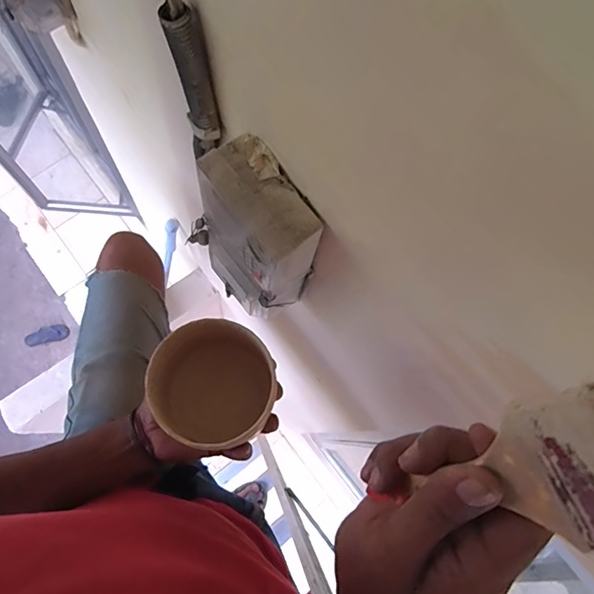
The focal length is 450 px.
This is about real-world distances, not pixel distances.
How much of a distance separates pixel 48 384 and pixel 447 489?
1.102m

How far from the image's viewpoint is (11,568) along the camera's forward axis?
21.7 cm

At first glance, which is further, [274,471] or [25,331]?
[25,331]

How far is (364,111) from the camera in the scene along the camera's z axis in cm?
56.0

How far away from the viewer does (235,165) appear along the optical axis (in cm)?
39.4

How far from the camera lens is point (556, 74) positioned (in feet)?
1.841

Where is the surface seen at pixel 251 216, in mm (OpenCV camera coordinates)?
(-40, -66, 377)

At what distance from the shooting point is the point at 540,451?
18.6 centimetres

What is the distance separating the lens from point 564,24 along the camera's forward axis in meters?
0.537

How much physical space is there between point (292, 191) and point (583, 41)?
15.69 inches

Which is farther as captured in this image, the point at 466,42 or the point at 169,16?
the point at 466,42

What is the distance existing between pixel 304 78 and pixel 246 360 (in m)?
0.312

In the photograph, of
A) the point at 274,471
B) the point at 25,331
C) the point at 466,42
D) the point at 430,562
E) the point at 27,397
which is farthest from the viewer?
the point at 25,331

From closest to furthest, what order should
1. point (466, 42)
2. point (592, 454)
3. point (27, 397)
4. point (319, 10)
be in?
1. point (592, 454)
2. point (319, 10)
3. point (466, 42)
4. point (27, 397)

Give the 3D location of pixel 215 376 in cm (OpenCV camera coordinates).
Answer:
(-8.5, 8.2, 44.8)

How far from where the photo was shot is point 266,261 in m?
0.393

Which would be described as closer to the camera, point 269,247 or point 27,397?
point 269,247

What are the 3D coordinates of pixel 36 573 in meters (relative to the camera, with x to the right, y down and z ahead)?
(-0.141, 0.150, 0.222)

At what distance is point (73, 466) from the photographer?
1.409ft

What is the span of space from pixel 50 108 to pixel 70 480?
2049 millimetres

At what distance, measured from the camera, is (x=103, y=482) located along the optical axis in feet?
1.425

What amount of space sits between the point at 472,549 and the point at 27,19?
79.6 centimetres

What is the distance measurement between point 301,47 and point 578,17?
0.307 meters
